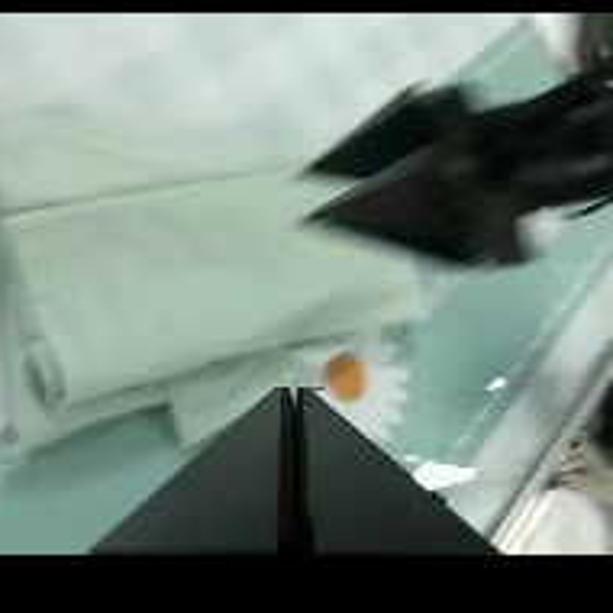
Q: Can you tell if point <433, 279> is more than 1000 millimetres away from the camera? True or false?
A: False
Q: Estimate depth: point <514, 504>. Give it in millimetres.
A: Point <514, 504> sits about 650 millimetres away.
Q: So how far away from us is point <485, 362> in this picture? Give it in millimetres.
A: About 672 millimetres.
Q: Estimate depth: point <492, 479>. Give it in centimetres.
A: Roughly 64.6 centimetres.
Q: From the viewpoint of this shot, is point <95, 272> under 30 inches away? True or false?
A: True
